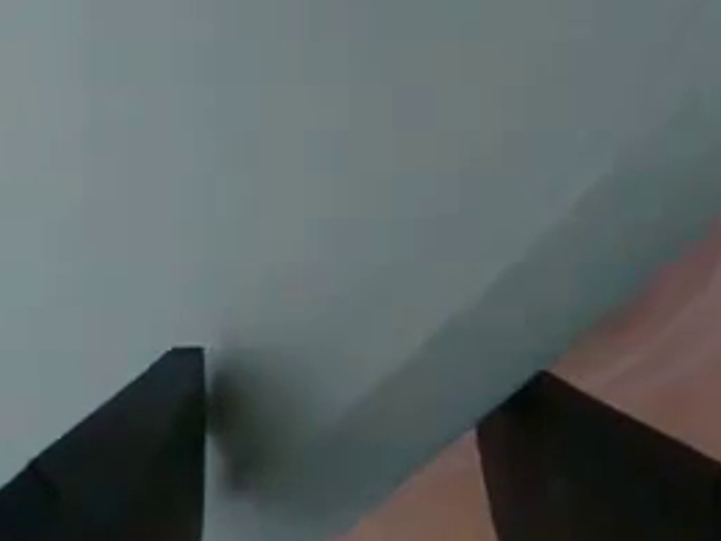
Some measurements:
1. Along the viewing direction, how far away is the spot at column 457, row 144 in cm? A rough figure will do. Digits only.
11
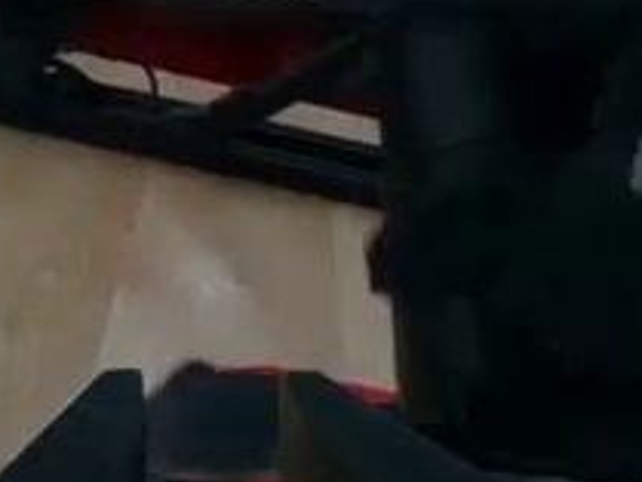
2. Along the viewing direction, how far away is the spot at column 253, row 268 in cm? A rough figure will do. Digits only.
62
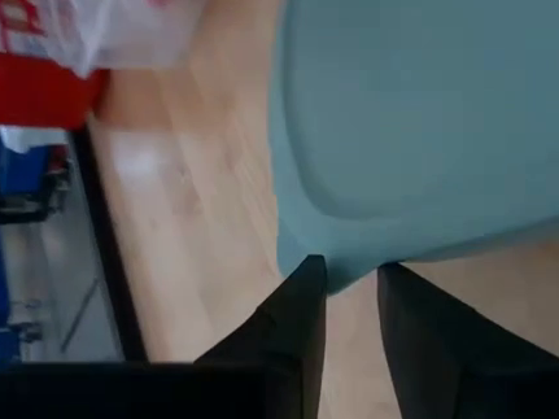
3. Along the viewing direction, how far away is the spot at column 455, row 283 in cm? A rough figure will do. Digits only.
14
